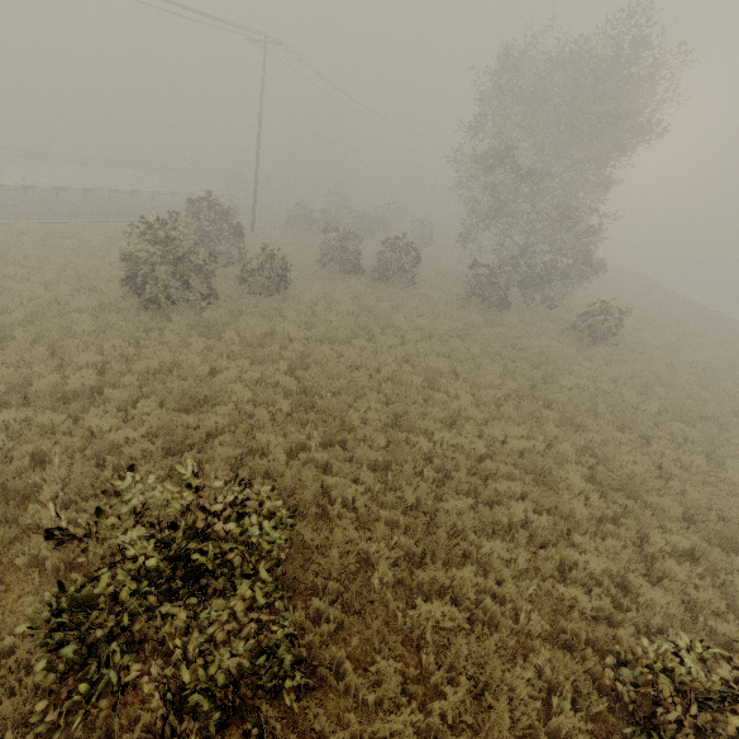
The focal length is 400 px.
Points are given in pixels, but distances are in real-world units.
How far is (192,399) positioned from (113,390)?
6.36 feet

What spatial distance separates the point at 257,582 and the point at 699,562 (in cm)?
888

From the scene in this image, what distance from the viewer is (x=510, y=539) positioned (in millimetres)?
7989

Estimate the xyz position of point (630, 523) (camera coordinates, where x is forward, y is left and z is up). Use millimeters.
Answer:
(8569, -5580, -3290)

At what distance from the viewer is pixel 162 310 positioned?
1402 cm

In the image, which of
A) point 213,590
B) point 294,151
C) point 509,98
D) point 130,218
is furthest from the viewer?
point 294,151

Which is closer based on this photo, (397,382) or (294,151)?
(397,382)

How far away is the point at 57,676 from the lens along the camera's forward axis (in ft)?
15.8

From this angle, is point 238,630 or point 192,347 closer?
point 238,630

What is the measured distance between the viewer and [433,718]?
484cm

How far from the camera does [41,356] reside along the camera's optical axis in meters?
9.89

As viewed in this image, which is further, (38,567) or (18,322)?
(18,322)

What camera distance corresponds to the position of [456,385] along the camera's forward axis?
43.8 feet

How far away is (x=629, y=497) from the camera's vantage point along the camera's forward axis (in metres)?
9.58

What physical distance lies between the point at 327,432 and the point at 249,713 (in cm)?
554

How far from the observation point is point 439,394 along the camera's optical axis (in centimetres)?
1247

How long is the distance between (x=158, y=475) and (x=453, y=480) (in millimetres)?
5961

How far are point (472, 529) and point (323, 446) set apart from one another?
3921 mm

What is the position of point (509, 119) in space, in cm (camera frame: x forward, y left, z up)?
(2290, -782, 1395)

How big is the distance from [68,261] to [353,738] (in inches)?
748

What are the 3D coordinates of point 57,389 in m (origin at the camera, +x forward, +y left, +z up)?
(8.94, 6.88, -0.44)

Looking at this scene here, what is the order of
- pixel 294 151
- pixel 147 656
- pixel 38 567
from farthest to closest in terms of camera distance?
pixel 294 151, pixel 38 567, pixel 147 656
